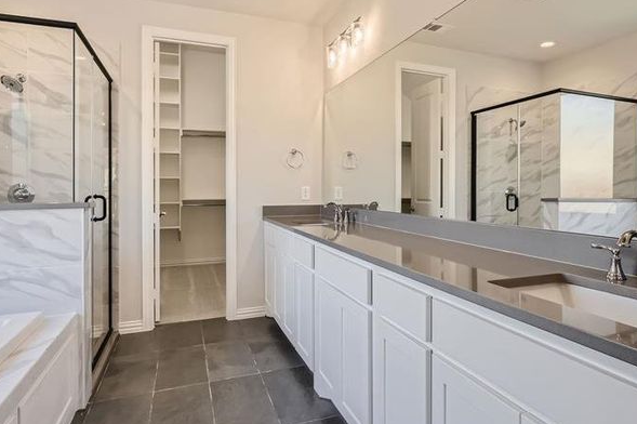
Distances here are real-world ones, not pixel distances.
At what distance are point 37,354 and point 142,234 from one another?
1639 millimetres

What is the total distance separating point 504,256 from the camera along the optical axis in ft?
4.90

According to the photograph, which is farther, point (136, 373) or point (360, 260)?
point (136, 373)

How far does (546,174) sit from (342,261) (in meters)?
0.91

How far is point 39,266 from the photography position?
2.00 metres

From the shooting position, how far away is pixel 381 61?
2458 millimetres

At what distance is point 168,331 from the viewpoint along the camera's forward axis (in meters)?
3.16

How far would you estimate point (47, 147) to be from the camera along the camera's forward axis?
2.52 metres

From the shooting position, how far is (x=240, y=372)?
246 cm

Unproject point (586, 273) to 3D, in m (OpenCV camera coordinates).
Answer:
(0.84, 0.19, 1.18)

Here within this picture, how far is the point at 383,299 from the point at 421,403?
35cm

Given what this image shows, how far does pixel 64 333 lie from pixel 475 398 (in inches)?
68.8

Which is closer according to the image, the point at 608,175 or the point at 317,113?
the point at 608,175

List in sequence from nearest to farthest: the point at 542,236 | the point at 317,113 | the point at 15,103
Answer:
1. the point at 542,236
2. the point at 15,103
3. the point at 317,113

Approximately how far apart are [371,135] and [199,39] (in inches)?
65.7

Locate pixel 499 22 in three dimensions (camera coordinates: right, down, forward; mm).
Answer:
(772, -812, 1544)

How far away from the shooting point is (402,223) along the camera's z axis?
93.4 inches

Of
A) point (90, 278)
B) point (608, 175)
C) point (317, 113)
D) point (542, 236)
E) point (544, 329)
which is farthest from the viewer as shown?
point (317, 113)

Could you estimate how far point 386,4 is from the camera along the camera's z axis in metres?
2.34

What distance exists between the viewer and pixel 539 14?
4.54 feet

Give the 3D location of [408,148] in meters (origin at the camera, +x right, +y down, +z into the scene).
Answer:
(0.54, -0.39, 2.27)

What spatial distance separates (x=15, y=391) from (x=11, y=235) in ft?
2.98

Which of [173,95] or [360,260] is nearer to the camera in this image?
[360,260]
